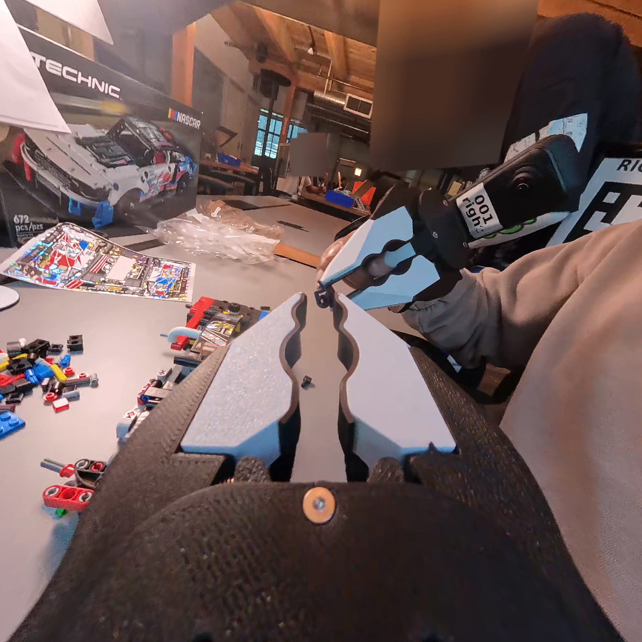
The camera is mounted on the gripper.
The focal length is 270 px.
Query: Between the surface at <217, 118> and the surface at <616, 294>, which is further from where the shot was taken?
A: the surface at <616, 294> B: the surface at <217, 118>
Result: B
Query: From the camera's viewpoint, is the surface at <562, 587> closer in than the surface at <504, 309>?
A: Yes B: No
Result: A
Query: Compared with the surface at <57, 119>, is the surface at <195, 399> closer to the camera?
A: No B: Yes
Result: B
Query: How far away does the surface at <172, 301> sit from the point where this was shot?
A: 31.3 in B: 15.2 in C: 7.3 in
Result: B
